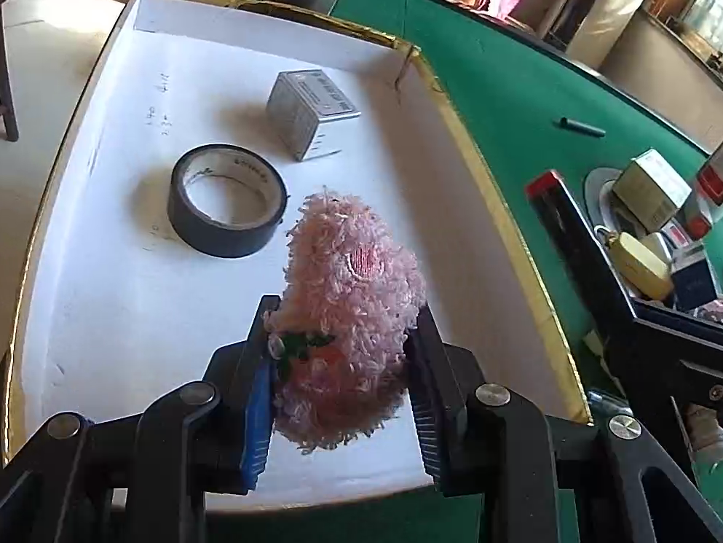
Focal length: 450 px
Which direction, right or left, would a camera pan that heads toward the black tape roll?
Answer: Left.
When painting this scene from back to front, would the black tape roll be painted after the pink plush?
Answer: No.
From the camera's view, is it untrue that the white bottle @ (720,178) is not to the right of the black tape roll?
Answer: Yes.
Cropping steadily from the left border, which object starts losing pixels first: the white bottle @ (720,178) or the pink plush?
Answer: The pink plush.
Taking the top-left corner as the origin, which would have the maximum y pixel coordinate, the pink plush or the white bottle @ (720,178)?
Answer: The pink plush.
